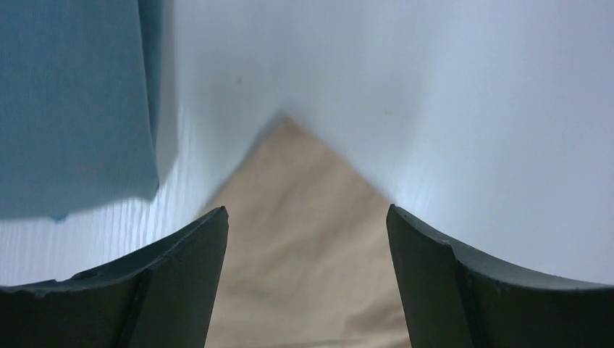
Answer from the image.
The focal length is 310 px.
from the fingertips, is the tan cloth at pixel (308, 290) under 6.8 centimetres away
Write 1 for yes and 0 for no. 0
